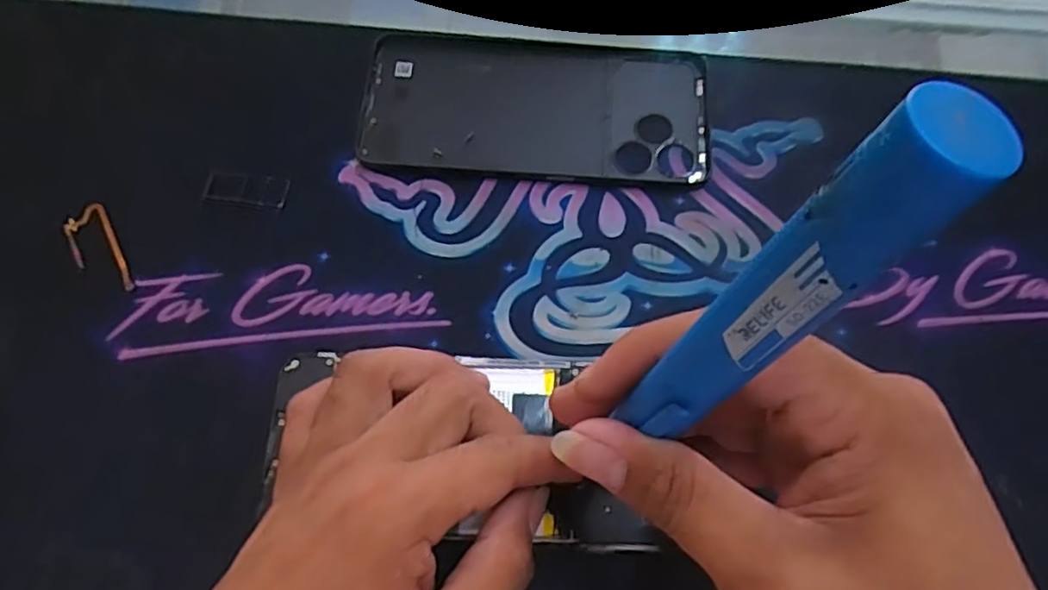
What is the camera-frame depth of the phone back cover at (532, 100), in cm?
33.7
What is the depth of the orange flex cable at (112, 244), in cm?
30.2
